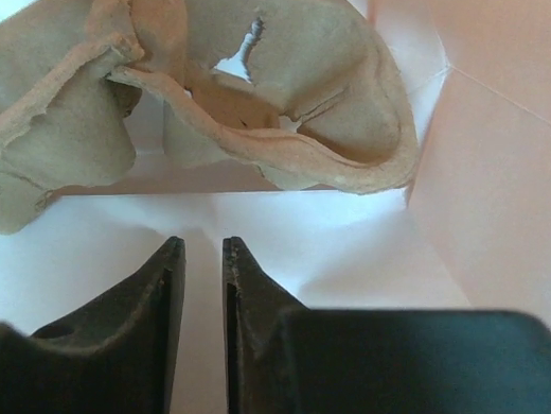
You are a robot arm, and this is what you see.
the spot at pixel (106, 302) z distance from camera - 8.8 cm
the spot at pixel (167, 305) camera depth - 10.0 cm
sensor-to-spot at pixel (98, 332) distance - 7.1 cm
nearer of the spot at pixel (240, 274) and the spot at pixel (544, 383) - The spot at pixel (544, 383)
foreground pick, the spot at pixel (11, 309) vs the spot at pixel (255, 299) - The spot at pixel (255, 299)
